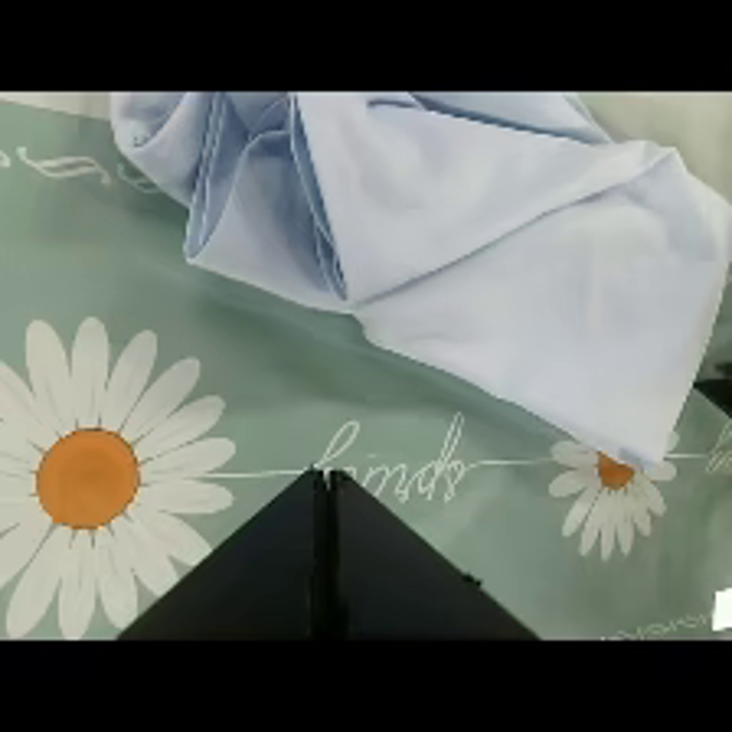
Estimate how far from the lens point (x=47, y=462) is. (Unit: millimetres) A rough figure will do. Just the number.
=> 282
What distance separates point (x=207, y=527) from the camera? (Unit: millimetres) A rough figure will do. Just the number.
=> 318
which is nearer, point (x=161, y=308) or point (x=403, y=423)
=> point (x=161, y=308)
